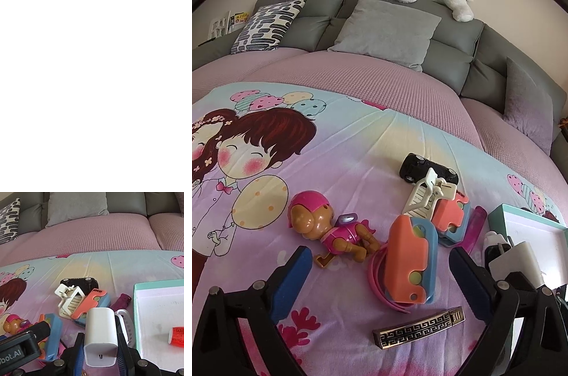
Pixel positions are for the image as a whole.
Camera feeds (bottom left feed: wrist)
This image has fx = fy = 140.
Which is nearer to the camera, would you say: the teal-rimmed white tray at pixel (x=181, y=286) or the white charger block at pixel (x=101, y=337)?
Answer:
white charger block
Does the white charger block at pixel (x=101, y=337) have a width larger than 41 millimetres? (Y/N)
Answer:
N
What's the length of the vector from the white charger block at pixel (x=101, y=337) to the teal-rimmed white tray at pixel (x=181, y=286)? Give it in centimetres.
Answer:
17.0
